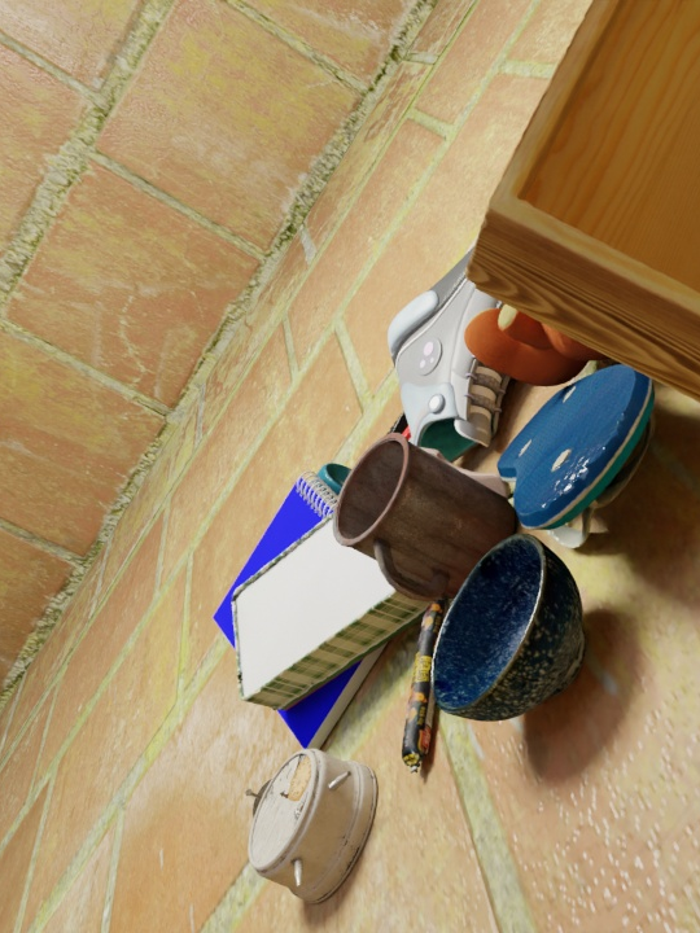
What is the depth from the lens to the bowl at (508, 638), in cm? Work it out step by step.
Edge pixels: (511, 535), (511, 719)
Real size across the view ≈ 10.9 cm
Apparent size = 719 − 535 = 184 px
Focal length ≈ 1190 px
Distance = focal length × real size / apparent size = 1190 × 10.9 / 184 = 70.5 cm
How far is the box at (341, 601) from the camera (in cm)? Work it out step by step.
Edge pixels: (240, 698), (397, 589)
Real size across the view ≈ 15.6 cm
Apparent size = √((397 − 240)² + (698 − 589)²) = 191 px
Distance = focal length × real size / apparent size = 1190 × 15.6 / 191 = 97.2 cm
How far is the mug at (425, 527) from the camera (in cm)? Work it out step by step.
Edge pixels: (353, 467), (475, 566)
Real size across the view ≈ 11.3 cm
Apparent size = √((475 − 353)² + (566 − 467)²) = 157 px
Distance = focal length × real size / apparent size = 1190 × 11.3 / 157 = 85.6 cm
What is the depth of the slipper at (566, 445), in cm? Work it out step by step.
Edge pixels: (636, 370), (523, 528)
Real size across the view ≈ 12.5 cm
Apparent size = √((636 − 523)² + (528 − 370)²) = 194 px
Distance = focal length × real size / apparent size = 1190 × 12.5 / 194 = 76.7 cm
